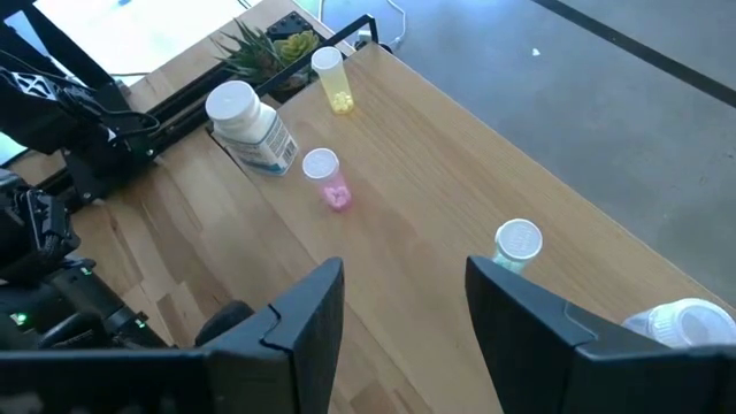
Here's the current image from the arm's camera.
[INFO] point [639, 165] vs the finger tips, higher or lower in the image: higher
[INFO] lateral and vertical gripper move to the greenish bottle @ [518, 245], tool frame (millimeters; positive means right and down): +77, +45
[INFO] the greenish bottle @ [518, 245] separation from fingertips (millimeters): 141
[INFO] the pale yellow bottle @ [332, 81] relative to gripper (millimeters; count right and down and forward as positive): -48, -45, +257
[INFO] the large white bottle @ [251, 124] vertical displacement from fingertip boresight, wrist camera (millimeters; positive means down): -15
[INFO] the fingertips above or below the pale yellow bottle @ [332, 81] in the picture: below
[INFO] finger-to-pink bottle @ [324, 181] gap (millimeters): 178
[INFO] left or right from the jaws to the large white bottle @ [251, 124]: left
